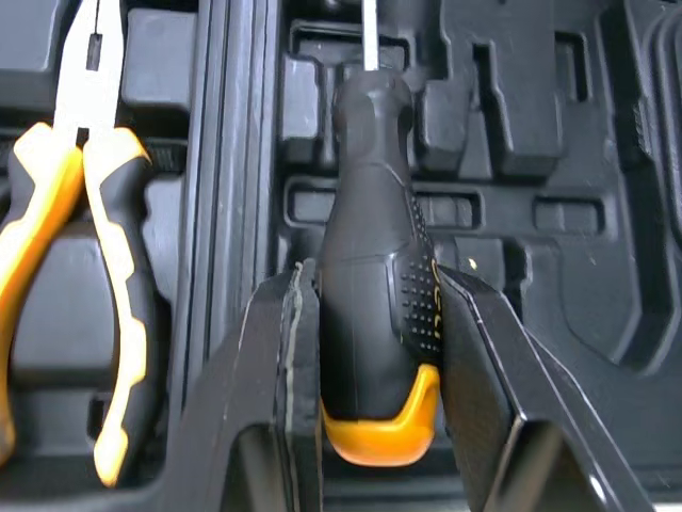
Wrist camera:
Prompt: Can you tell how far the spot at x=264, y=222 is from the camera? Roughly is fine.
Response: About 5 in

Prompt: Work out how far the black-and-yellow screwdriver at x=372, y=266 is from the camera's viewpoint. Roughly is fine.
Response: About 3 in

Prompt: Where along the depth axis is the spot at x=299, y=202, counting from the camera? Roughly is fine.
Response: About 5 in

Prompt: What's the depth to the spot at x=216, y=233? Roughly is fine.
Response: About 5 in

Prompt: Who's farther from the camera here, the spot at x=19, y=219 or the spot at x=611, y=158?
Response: The spot at x=611, y=158

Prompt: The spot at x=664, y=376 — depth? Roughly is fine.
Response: About 5 in

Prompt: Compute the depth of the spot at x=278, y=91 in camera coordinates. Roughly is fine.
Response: About 5 in

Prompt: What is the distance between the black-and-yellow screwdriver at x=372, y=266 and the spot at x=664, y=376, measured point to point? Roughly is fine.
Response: About 5 in

